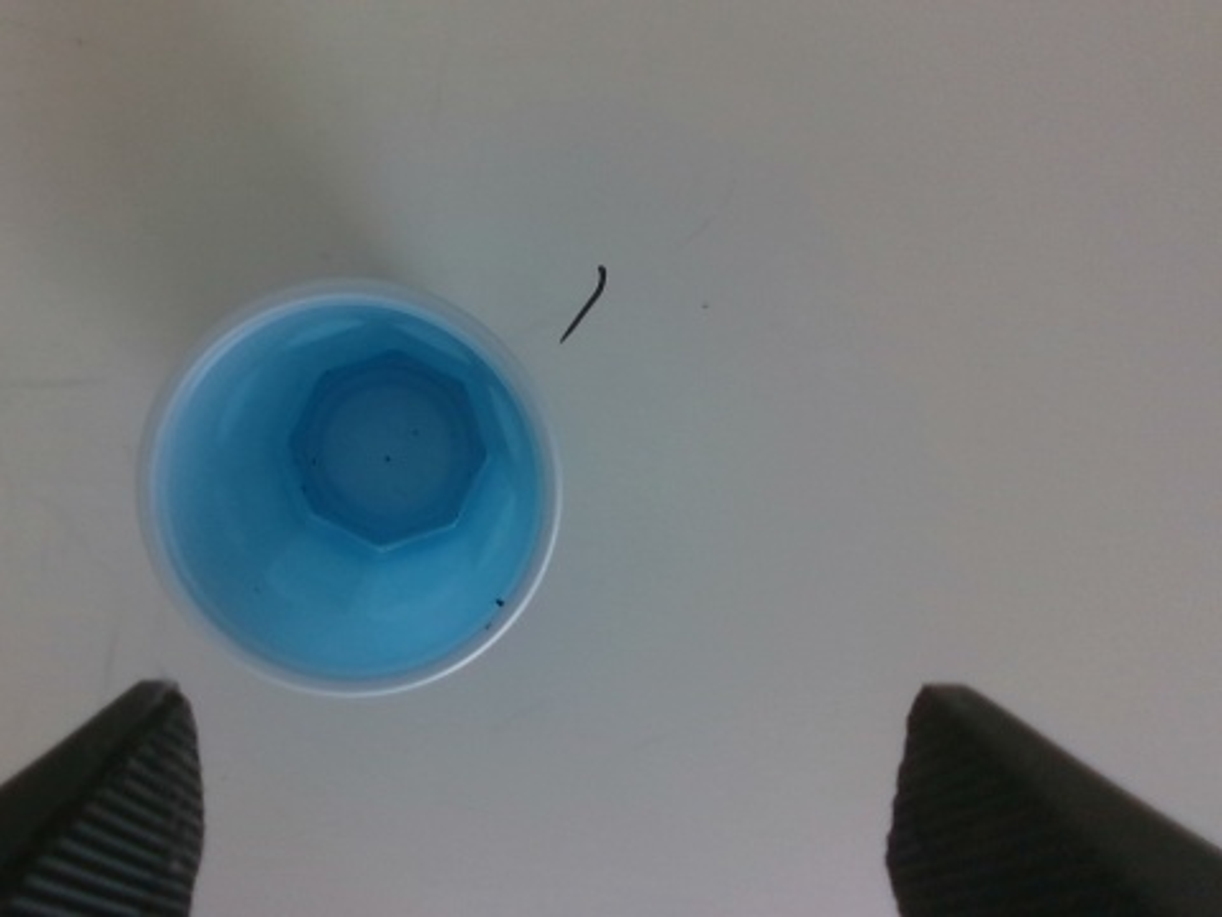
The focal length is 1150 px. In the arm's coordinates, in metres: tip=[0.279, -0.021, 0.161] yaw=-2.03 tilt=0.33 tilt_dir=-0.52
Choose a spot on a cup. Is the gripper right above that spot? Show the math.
Cup: pixel (352, 485)
Spot straight below the gripper: (500, 583)
Error right in the image ≈ -0.035 m
Error up in the image ≈ 0.024 m
Image right, in the arm's axes = (cos(yaw), sin(yaw)) = (cos(-2.03), sin(-2.03)) = (-0.443, -0.896)
Image up, in the arm's axes = (-sin(yaw), cos(yaw)) = (0.896, -0.443)
Move = error right * image right + error up * image up = -0.035 * (-0.443, -0.896) + 0.024 * (0.896, -0.443) = (0.037, 0.021) m
Target = tip + move = (0.279, -0.021) + (0.037, 0.021) = (0.316, 0.000) m
Length of the move = sqrt(0.037^2 + 0.021^2) = 0.043 m
Lined up (within 0.02 m)? 0.043 >= 0.02, so no
